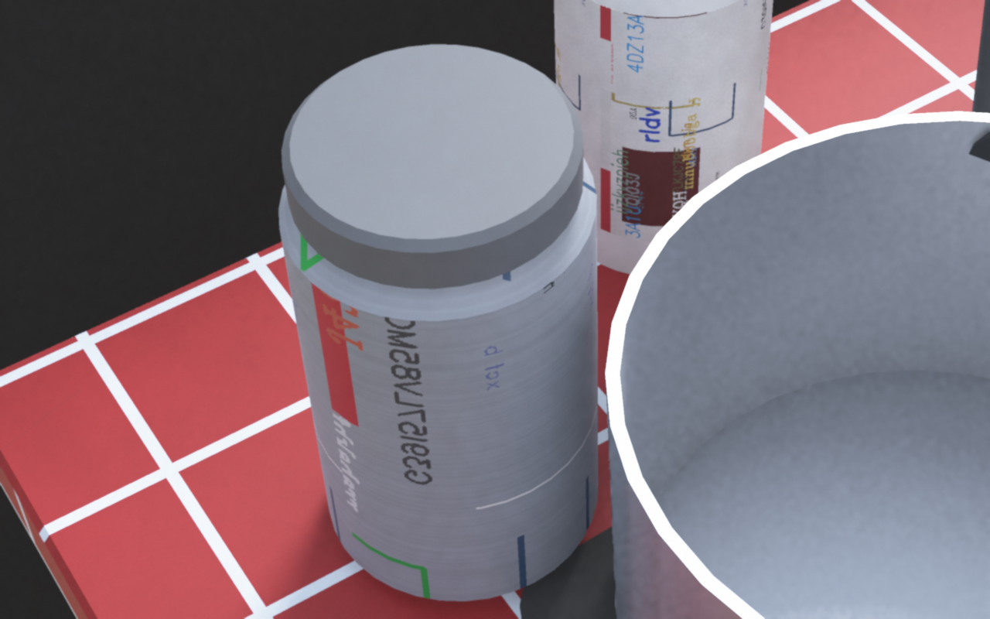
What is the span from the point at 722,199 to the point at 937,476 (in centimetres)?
10.7

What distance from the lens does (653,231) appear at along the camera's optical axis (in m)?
0.563

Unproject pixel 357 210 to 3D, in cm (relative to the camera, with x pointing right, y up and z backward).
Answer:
(-2.9, 2.1, -41.1)

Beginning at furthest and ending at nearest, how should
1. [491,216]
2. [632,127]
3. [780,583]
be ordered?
1. [632,127]
2. [780,583]
3. [491,216]

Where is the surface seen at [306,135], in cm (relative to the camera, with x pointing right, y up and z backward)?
(-4.1, 3.8, -42.8)

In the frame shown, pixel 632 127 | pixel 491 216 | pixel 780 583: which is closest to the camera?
pixel 491 216

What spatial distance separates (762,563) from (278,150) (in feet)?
1.122

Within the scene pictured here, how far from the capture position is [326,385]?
1.485ft

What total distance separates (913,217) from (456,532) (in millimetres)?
142

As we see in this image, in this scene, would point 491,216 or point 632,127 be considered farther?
point 632,127

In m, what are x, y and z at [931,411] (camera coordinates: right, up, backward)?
(0.119, -0.028, -0.532)

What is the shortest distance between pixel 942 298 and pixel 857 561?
7.5 centimetres

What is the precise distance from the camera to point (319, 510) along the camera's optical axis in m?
0.525

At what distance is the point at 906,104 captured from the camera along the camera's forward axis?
0.622m

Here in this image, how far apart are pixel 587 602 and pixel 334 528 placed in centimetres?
6.9

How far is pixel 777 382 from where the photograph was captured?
0.533 m

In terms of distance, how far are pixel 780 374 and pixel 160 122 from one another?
11.84 inches

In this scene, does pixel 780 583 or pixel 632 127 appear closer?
pixel 780 583

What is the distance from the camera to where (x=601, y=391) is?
1.800 ft

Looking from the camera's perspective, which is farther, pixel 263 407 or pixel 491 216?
pixel 263 407

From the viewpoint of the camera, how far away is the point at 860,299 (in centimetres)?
52.0

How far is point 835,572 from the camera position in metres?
0.499

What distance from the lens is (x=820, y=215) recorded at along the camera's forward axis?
0.492 metres
